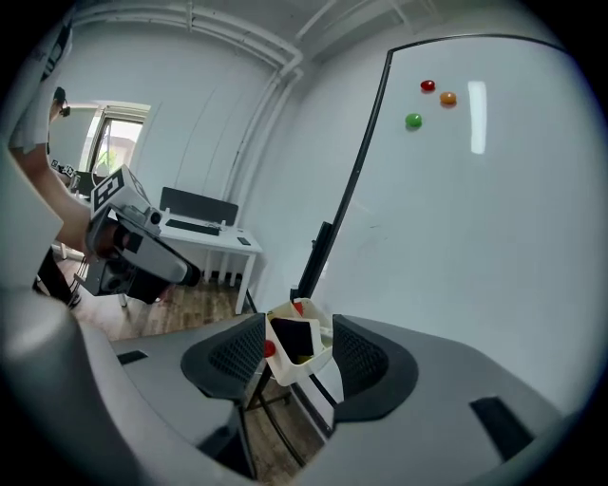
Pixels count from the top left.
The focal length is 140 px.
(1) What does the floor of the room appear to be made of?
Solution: Wood or wood-effect planks
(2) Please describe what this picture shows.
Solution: The picture is a fisheye view of a room in which a gripper is near a whiteboard bearing three coloured round pieces, while a person at the left holds a device with a black-and-white marker and a white desk stands in the background.
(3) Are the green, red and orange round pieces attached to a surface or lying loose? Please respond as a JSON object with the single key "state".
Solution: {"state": "attached"}
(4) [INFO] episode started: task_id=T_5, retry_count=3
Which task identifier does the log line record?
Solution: The log line records the task identifier T_5.
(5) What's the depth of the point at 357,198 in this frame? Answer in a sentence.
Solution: The camera is separated from the point at 357,198 by 10.0 inches.
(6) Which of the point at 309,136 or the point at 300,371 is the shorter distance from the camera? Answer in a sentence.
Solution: Between the point at 300,371 and the point at 309,136, the nearer to the camera turns out to be the point at 300,371.
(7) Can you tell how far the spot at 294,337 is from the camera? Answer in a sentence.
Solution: The spot at 294,337 is at a depth of 8.0 inches.
